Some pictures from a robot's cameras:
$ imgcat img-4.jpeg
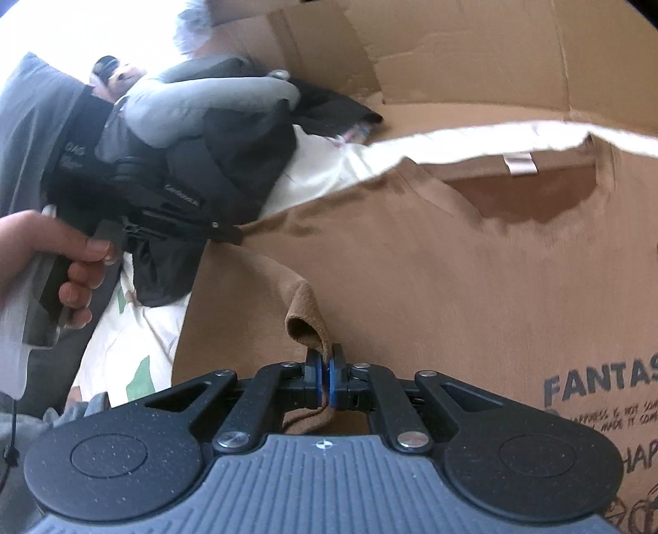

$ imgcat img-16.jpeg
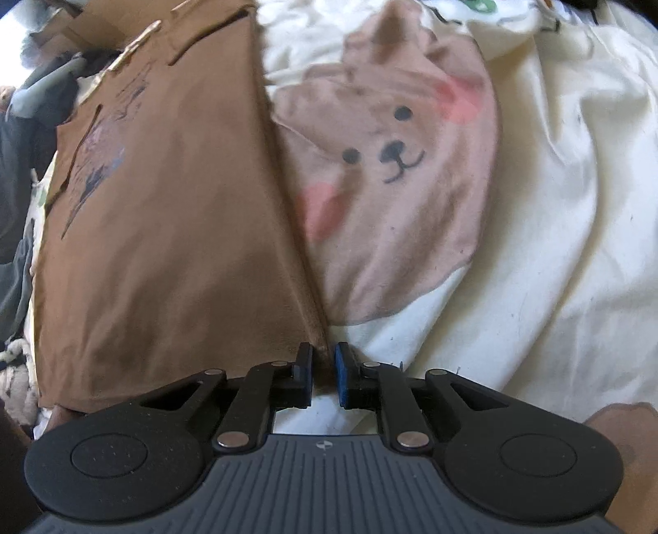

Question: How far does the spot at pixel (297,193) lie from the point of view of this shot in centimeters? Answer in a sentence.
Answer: From where the picture was taken, the spot at pixel (297,193) is about 17.6 centimetres away.

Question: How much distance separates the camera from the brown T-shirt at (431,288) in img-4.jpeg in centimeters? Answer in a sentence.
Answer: The estimated depth of the brown T-shirt at (431,288) in img-4.jpeg from the camera is 18.6 centimetres.

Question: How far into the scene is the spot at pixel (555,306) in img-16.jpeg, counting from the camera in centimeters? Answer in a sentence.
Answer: From the lens, the spot at pixel (555,306) in img-16.jpeg is about 10.5 centimetres away.

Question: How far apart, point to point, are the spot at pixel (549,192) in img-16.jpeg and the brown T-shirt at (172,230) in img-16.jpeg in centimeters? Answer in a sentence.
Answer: Going straight from the spot at pixel (549,192) in img-16.jpeg to the brown T-shirt at (172,230) in img-16.jpeg covers 23.9 centimetres.

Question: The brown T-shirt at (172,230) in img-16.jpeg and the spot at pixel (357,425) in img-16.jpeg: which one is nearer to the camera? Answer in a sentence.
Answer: For the brown T-shirt at (172,230) in img-16.jpeg versus the spot at pixel (357,425) in img-16.jpeg, closer to the camera is the spot at pixel (357,425) in img-16.jpeg.

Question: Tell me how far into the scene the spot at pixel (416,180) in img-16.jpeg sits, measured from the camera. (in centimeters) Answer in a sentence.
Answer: The depth of the spot at pixel (416,180) in img-16.jpeg is 14.6 centimetres.

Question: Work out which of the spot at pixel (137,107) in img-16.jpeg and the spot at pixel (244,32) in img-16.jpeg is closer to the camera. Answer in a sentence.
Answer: Between the spot at pixel (137,107) in img-16.jpeg and the spot at pixel (244,32) in img-16.jpeg, the lens is nearest to the spot at pixel (244,32) in img-16.jpeg.

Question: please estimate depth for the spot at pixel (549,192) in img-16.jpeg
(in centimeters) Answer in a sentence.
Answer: The spot at pixel (549,192) in img-16.jpeg lies at roughly 11.1 centimetres from the camera.

